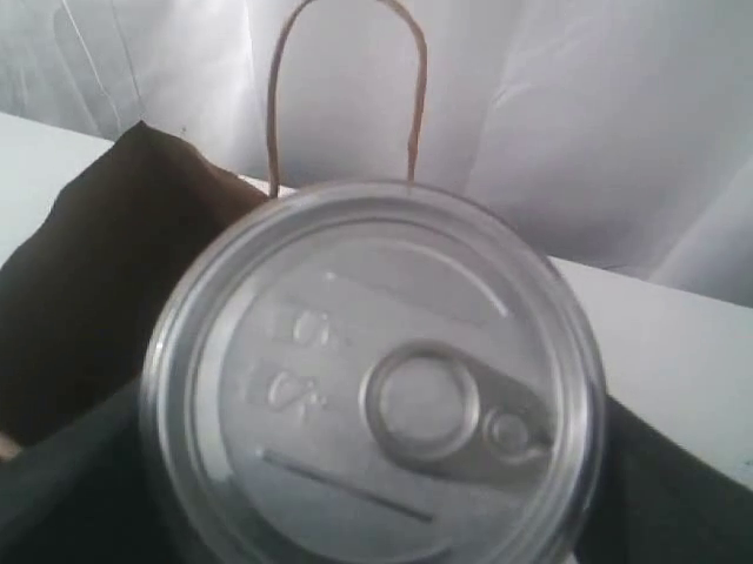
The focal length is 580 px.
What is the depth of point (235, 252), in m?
0.107
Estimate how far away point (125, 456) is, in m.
0.088
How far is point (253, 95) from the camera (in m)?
0.642
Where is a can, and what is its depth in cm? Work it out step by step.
Pixel: (372, 388)
Edges: (144, 372), (601, 372)
Size in pixels = 601 - 144 = 457 px
Real size ≈ 8.3 cm
Distance = focal length × real size / size in pixels = 580 × 8.3 / 457 = 10.5 cm
